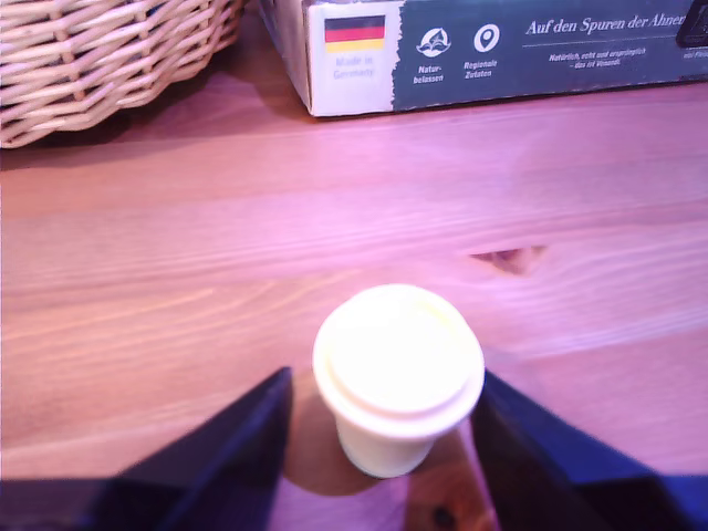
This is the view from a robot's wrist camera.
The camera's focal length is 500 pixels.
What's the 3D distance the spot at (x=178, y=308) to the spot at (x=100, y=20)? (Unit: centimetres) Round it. 12 centimetres
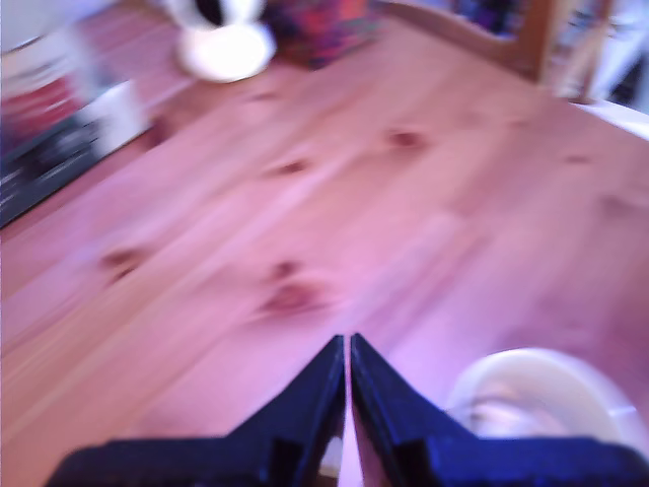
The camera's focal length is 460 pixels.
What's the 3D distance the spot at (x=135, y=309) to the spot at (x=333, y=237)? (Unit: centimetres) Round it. 16 centimetres
